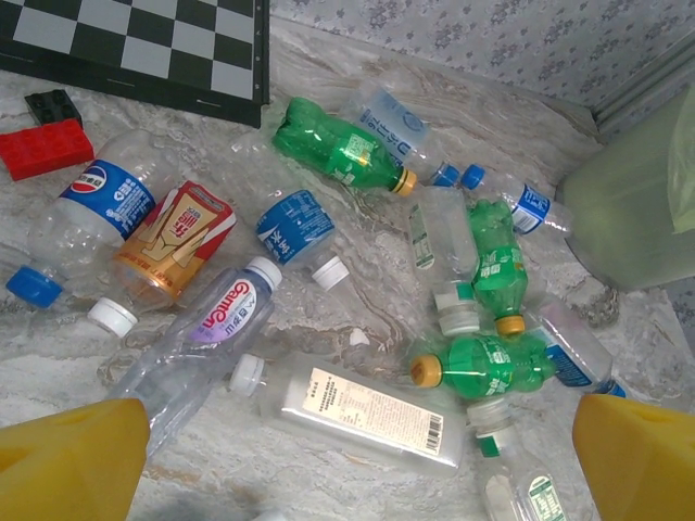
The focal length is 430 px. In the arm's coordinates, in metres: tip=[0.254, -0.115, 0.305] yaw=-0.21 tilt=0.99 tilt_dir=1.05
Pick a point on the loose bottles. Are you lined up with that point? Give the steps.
Loose bottles: at (339, 147)
Spot straight below the gripper: (198, 461)
Error right in the picture ≈ 0.085 m
Error up in the picture ≈ 0.296 m
Picture right, in the arm's axes = (cos(yaw), sin(yaw)) = (cos(-0.21), sin(-0.21)) = (0.978, -0.208)
Picture up, in the arm's axes = (-sin(yaw), cos(yaw)) = (0.208, 0.978)
Move = error right × picture right + error up × picture up = 0.085 × (0.978, -0.208) + 0.296 × (0.208, 0.978) = (0.145, 0.272) m
New position = tip + move = (0.254, -0.115) + (0.145, 0.272) = (0.399, 0.157) m
Distance to move = √(0.145² + 0.272²) = 0.308 m
Lined up (within 0.02 m)? 0.308 ≥ 0.02, so no
